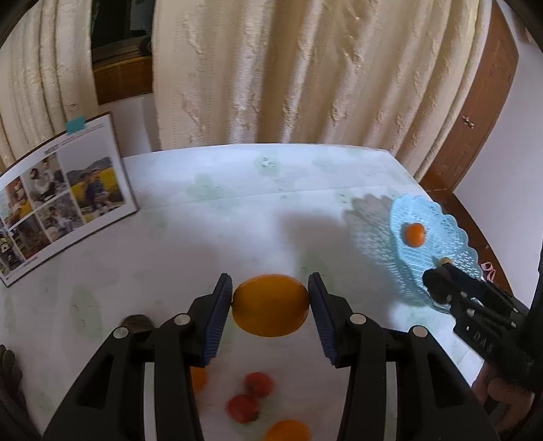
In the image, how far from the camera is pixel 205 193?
298 mm

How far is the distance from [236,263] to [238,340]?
8.7 cm

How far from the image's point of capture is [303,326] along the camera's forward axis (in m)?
0.20

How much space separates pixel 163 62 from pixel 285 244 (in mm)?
444

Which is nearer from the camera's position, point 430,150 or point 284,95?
point 284,95

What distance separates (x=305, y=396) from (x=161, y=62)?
58.5 cm

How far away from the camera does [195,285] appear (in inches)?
8.30

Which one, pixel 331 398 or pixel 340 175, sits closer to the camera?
pixel 331 398

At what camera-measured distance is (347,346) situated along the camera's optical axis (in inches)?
2.48

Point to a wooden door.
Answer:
(482, 115)

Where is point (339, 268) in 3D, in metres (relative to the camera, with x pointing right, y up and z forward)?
(0.085, -0.060, 0.254)

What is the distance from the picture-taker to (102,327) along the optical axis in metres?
0.15

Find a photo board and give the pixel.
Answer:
(59, 199)

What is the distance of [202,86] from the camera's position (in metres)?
0.44

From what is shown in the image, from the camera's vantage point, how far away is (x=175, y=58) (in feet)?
1.16

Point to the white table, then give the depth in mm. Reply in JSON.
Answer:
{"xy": [209, 244], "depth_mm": 246}

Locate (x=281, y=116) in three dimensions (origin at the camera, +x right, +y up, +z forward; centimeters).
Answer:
(2.8, 27.5, 52.3)

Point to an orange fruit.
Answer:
[288, 434]

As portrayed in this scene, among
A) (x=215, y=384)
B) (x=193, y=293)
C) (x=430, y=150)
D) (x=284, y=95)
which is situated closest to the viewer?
(x=215, y=384)

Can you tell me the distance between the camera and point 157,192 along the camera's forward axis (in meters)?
0.28

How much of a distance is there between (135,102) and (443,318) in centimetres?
82.5
